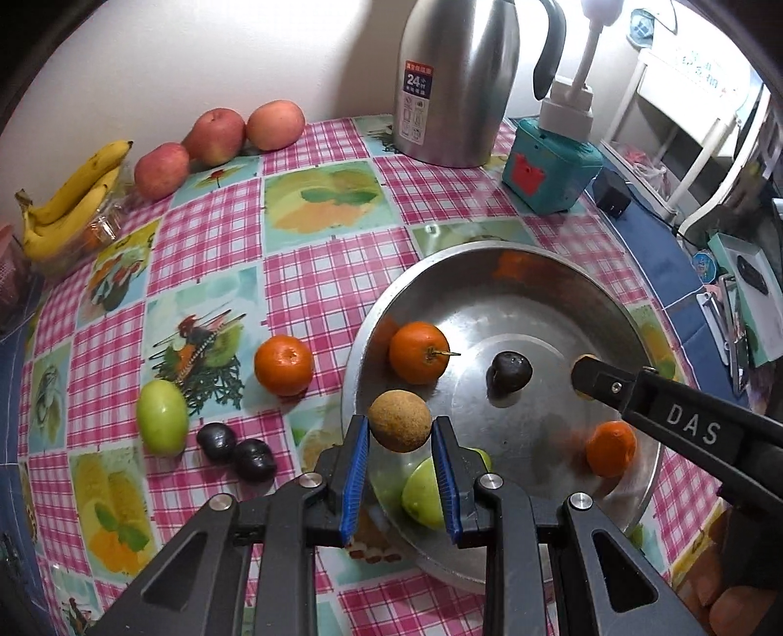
### Express the location of the steel kettle relative to the camera as a 3D vector in meters, with the axes being x right, y down, z forward.
(0.056, -0.243, 0.206)

